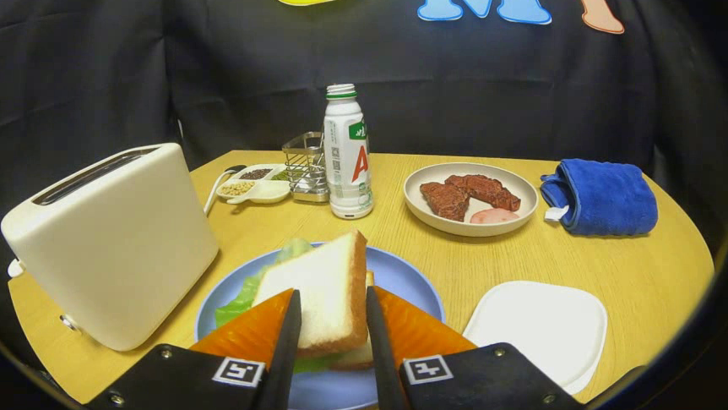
How about the bottle, does it exceed 3 inches across? Answer yes or no.
no
Along the viewing direction, how far away is the bottle? Measure in inches. Just the number.
13.3
